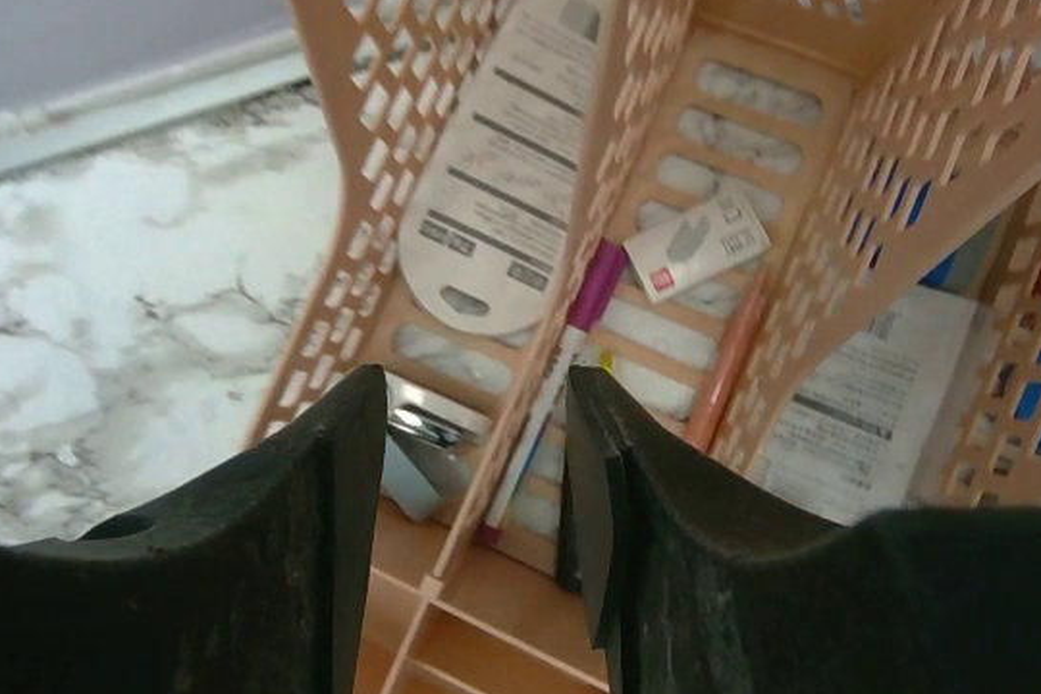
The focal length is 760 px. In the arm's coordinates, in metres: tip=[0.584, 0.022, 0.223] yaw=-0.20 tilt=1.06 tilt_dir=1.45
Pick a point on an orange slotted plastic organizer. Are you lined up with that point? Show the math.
Orange slotted plastic organizer: at (860, 24)
Going straight down, the gripper lands at: (547, 402)
Error right in the image ≈ 0.128 m
Error up in the image ≈ 0.143 m
Image right, in the arm's axes = (cos(yaw), sin(yaw)) = (cos(-0.20), sin(-0.20)) = (0.980, -0.199)
Image up, in the arm's axes = (-sin(yaw), cos(yaw)) = (0.199, 0.980)
Move = error right × image right + error up × image up = 0.128 × (0.980, -0.199) + 0.143 × (0.199, 0.980) = (0.154, 0.115) m
New position = tip + move = (0.584, 0.022) + (0.154, 0.115) = (0.738, 0.137) m
Length of the move = √(0.154² + 0.115²) = 0.192 m
Lined up (within 0.02 m)? 0.192 ≥ 0.02, so no
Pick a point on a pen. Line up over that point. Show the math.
Pen: at (608, 265)
Going straight down, the gripper lands at: (547, 402)
Error right in the image ≈ 0.027 m
Error up in the image ≈ 0.059 m
Image right, in the arm's axes = (cos(yaw), sin(yaw)) = (cos(-0.20), sin(-0.20)) = (0.980, -0.199)
Image up, in the arm's axes = (-sin(yaw), cos(yaw)) = (0.199, 0.980)
Move = error right × image right + error up × image up = 0.027 × (0.980, -0.199) + 0.059 × (0.199, 0.980) = (0.038, 0.052) m
New position = tip + move = (0.584, 0.022) + (0.038, 0.052) = (0.622, 0.074) m
Length of the move = √(0.038² + 0.052²) = 0.064 m
Lined up already (within 0.02 m)? 0.064 ≥ 0.02, so no
